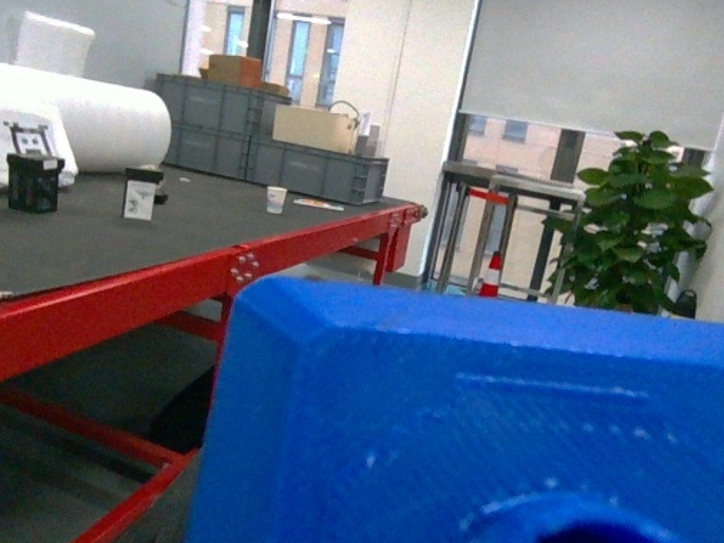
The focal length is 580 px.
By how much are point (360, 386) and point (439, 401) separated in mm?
12

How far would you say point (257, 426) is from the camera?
0.278 feet

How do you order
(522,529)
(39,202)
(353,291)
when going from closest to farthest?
(522,529) < (353,291) < (39,202)

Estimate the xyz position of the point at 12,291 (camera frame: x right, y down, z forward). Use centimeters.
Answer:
(-55.9, 3.2, 92.2)

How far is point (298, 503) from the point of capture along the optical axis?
7.6cm

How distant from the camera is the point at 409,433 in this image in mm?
79

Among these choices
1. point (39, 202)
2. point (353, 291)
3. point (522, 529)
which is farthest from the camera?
point (39, 202)

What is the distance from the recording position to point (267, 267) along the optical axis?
160.5 cm

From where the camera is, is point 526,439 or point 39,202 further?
point 39,202

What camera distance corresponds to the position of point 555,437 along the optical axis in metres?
0.083

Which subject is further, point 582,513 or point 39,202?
point 39,202

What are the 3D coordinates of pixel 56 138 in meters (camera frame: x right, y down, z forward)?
(-0.949, -0.416, 1.790)

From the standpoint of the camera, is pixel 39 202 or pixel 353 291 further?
pixel 39 202

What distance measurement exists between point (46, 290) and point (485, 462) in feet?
3.370

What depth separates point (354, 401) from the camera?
7.9 centimetres

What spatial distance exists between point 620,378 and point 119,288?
1.079 metres

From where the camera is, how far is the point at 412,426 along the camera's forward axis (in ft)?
0.261

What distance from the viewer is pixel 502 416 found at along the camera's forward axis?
0.083 m

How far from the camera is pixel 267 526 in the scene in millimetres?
78

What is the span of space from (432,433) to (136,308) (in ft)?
3.682

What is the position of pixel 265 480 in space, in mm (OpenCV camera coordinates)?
(-13, 29, 79)

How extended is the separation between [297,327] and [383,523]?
2.9cm
